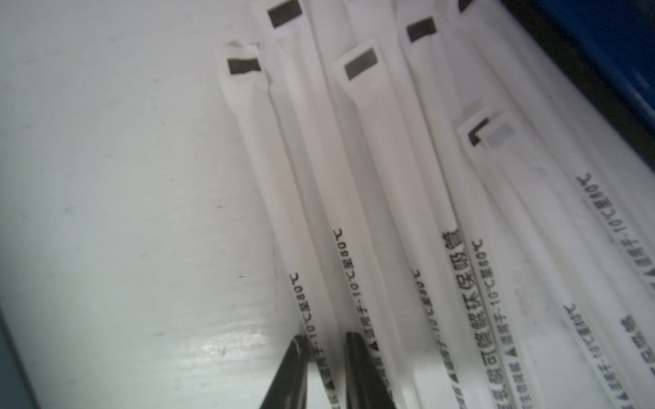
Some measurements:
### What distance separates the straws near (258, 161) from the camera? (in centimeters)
Around 8 centimeters.

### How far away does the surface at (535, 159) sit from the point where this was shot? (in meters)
Around 0.08 meters.

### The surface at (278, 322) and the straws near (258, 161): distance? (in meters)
Around 0.06 meters.

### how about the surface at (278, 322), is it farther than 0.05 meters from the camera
Yes.

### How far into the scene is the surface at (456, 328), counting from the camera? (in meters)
Around 0.09 meters.

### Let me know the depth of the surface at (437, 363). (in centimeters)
Around 10 centimeters.

